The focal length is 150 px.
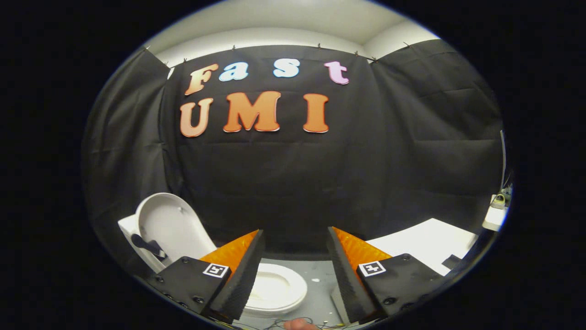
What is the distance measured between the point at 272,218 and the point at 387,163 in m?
1.003

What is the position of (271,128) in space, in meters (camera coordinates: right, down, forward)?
(-0.179, -0.338, 0.976)

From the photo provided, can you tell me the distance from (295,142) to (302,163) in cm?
16.9

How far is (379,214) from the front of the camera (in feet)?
3.474

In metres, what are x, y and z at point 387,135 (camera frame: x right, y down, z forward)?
(0.716, -0.327, 1.009)

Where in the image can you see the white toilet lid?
(171, 227)

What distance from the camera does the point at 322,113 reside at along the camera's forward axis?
98.5 cm

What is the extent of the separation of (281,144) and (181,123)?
925mm

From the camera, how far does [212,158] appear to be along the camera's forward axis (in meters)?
0.982

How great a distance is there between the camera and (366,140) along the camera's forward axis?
1012mm

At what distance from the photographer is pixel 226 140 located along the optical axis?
97.1 cm

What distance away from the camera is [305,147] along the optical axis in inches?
39.41

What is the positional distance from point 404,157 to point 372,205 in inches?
20.06

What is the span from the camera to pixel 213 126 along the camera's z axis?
953 millimetres

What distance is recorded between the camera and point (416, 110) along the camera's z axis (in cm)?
88.0
